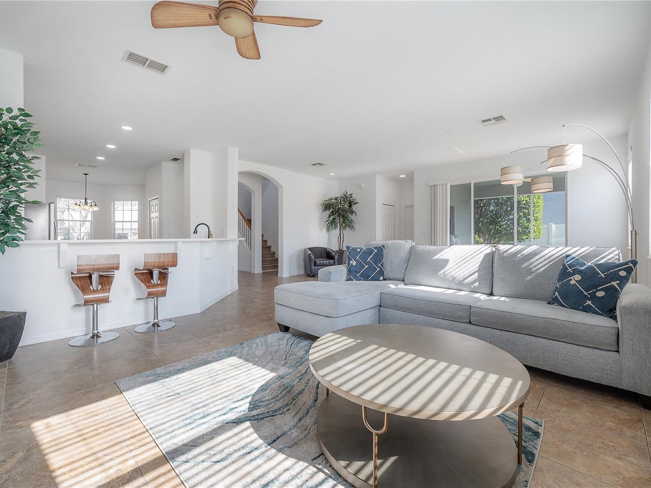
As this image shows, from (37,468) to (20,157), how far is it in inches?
96.8

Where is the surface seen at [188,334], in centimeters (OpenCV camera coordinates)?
(-145, 96, 335)

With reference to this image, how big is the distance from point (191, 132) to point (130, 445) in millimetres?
4390

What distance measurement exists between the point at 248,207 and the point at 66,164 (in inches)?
189

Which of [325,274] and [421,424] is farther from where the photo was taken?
[325,274]

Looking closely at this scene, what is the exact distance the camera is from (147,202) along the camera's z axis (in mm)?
7766

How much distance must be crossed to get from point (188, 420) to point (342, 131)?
4263 mm

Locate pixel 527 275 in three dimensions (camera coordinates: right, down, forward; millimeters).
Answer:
(1841, 283, 2872)

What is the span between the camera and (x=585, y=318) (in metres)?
2.11

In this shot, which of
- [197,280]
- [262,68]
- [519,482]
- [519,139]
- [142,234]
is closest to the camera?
[519,482]

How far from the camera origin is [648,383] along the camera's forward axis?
1841 mm

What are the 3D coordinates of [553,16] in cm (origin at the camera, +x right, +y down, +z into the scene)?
(167, -167, 231)

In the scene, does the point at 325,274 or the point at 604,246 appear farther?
the point at 604,246

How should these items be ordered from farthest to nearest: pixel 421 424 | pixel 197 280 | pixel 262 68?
pixel 197 280
pixel 262 68
pixel 421 424

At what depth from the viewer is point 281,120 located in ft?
14.3

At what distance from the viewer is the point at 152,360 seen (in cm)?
264

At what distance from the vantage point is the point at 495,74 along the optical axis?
313cm

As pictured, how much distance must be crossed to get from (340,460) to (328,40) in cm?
288

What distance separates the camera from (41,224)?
4.70 meters

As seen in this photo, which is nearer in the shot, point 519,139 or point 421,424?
point 421,424

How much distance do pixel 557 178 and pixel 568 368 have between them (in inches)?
200

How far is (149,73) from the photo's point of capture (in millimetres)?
3091

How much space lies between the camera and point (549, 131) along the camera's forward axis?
4.93m
